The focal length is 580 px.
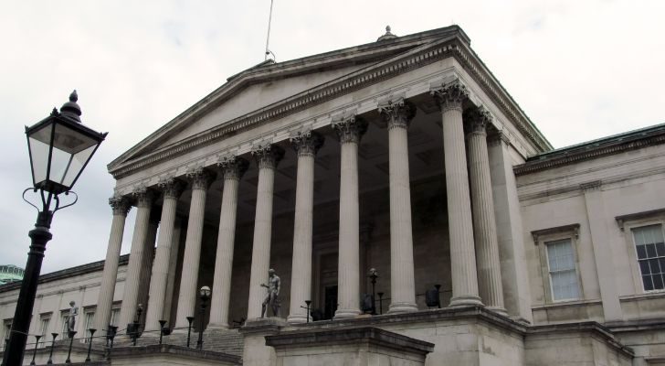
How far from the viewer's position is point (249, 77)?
98.2ft

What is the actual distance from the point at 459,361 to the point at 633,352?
846 cm

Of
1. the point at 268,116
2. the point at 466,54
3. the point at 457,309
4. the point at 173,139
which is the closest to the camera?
the point at 457,309

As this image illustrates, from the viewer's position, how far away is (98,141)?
667cm

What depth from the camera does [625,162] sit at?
79.3ft

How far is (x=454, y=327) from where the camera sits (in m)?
17.7

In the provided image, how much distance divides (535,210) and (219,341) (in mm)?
14807

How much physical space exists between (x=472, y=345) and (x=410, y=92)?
10.6 m

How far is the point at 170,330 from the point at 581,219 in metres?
21.4

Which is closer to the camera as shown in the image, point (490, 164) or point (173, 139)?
point (490, 164)

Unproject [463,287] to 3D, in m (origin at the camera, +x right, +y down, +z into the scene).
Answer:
(4.44, 3.54, 19.70)

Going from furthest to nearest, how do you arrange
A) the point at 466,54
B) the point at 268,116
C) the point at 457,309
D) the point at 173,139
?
the point at 173,139 > the point at 268,116 > the point at 466,54 > the point at 457,309

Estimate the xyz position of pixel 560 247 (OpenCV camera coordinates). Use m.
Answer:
(9.79, 2.77, 24.98)

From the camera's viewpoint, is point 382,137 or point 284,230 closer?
point 382,137

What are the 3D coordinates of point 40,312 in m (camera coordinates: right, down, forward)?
(-24.14, 10.69, 48.09)

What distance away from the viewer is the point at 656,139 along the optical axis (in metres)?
23.5

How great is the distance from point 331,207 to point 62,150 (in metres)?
29.0

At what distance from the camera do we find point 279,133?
27625 mm

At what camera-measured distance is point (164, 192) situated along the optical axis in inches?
1262

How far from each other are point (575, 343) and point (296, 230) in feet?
38.7

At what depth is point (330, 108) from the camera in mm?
25953

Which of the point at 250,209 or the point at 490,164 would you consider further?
the point at 250,209

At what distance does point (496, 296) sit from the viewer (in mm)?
21031
